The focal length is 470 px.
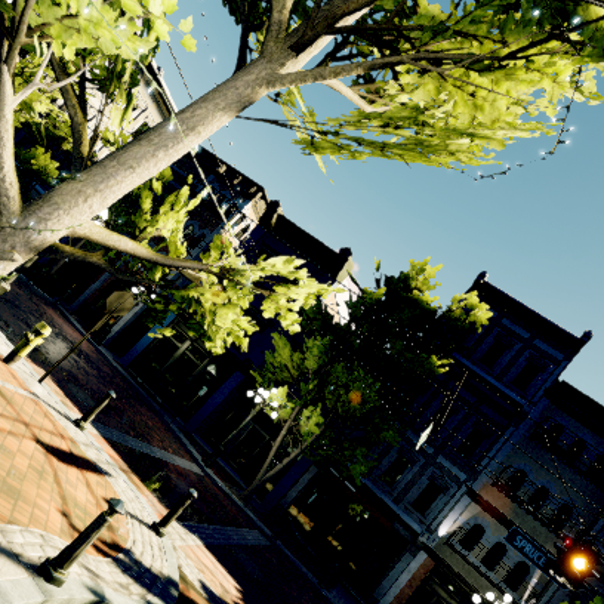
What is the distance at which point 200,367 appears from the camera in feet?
73.4

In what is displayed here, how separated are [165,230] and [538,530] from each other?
18.7 metres

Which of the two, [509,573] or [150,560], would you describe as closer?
[150,560]

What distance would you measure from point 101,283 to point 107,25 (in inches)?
1007

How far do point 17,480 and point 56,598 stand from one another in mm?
1773

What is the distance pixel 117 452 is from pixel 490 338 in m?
17.0

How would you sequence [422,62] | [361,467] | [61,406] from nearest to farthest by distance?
[422,62] < [61,406] < [361,467]

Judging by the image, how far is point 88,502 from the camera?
631 cm

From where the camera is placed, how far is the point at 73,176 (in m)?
3.47

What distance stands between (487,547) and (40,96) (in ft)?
74.9

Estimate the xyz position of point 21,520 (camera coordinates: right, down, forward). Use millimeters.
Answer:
(-2799, 2189, 4476)

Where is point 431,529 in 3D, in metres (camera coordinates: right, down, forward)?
(5.09, 8.96, 17.74)

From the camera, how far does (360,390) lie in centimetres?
1612

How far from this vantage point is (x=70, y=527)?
524 cm

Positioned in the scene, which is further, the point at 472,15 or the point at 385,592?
the point at 385,592

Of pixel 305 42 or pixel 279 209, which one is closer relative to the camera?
pixel 305 42

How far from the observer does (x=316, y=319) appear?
19717mm

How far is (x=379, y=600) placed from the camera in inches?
662

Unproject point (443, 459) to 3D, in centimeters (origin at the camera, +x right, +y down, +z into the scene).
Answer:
(583, 656, 1897)

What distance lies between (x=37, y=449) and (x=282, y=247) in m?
19.6

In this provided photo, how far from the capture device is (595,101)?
4833 millimetres

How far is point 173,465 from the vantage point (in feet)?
42.3

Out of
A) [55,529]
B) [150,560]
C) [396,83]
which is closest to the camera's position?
[396,83]
